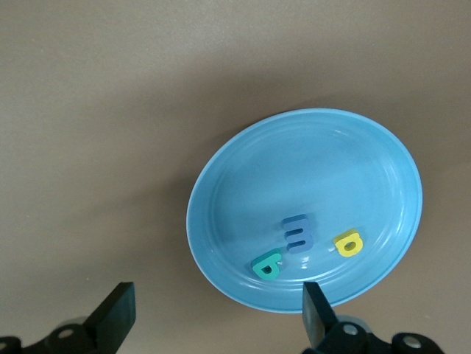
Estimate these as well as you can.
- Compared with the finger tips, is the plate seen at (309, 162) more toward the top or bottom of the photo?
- top
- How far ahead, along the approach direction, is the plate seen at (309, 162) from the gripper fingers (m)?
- 0.080 meters
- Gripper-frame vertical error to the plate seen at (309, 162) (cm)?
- 7.0 centimeters up
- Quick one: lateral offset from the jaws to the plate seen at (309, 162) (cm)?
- 7.0 centimeters to the right
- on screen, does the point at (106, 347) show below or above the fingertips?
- below
